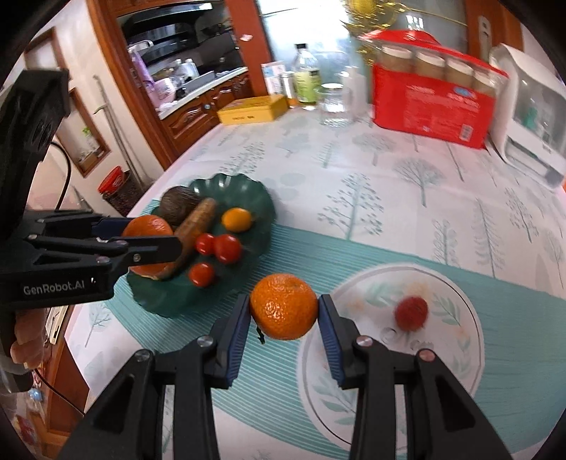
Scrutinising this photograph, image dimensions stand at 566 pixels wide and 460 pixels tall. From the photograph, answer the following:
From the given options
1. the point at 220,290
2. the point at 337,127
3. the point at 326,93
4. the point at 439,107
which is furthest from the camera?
the point at 337,127

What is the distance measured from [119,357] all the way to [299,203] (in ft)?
1.131

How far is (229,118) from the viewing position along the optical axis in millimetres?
533

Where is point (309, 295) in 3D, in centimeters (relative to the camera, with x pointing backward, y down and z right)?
(-11.3, 2.8, 1.4)

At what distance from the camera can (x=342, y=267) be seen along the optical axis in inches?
9.10

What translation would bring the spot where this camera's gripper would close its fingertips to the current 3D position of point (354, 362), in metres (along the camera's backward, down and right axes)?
(0.060, 0.008, 0.026)

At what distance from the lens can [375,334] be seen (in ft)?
0.595

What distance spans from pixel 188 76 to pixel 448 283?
1.831 m

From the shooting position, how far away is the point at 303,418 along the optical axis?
5.84 inches

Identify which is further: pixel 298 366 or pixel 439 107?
pixel 439 107

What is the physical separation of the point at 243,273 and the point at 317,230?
106 mm

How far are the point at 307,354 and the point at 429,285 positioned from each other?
149 millimetres

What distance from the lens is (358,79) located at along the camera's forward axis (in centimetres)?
38.3

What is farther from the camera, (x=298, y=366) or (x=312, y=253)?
(x=312, y=253)

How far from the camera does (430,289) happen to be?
191mm

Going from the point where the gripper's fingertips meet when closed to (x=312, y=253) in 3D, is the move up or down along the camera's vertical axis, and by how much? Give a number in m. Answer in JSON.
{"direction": "up", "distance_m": 0.025}

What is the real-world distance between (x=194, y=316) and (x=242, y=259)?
0.090m

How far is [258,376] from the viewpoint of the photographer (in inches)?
7.08

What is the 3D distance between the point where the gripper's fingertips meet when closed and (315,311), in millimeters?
23

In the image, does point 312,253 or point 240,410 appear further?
point 312,253

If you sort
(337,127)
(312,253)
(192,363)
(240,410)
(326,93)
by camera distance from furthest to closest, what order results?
(337,127) > (326,93) > (312,253) > (240,410) > (192,363)

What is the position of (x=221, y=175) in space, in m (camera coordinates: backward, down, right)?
(-0.337, -0.113, -0.103)

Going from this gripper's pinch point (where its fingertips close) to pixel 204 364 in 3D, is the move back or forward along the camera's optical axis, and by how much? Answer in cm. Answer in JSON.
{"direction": "back", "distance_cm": 6.2}

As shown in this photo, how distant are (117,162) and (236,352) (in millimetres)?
1620

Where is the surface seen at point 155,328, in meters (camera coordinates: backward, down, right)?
(-0.227, 0.109, -0.165)

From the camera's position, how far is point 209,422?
0.044m

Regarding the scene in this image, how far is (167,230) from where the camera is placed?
0.457 feet
